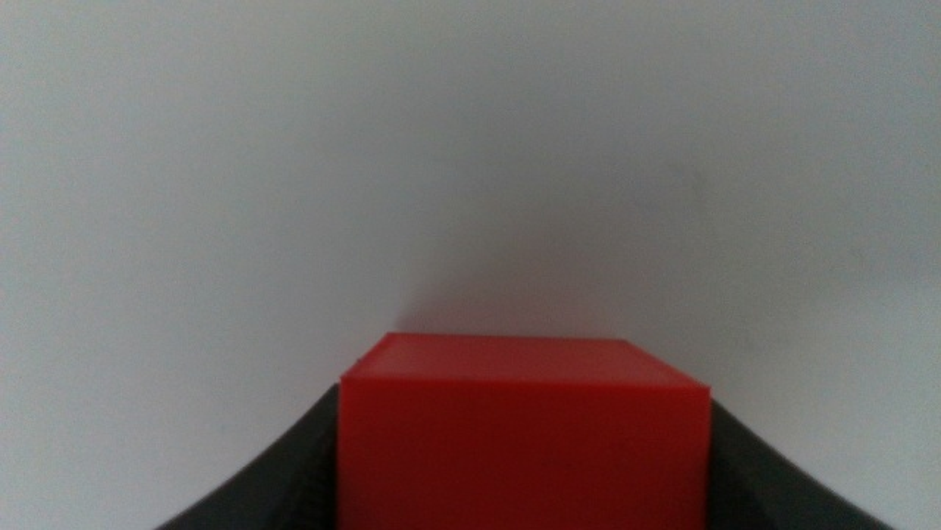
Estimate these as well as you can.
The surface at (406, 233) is 0 mm above the work surface.
